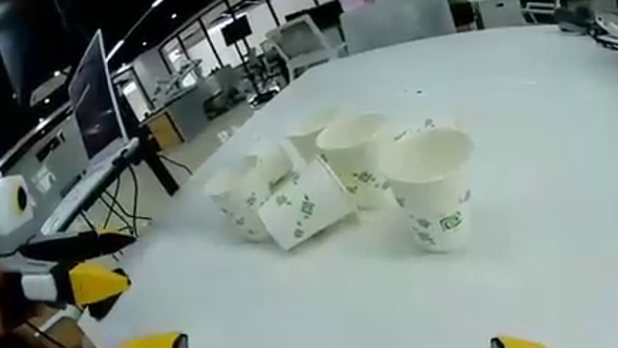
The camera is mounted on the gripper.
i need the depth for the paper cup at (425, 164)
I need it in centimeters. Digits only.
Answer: 22.8
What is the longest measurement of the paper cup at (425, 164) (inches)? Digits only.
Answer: 3.9
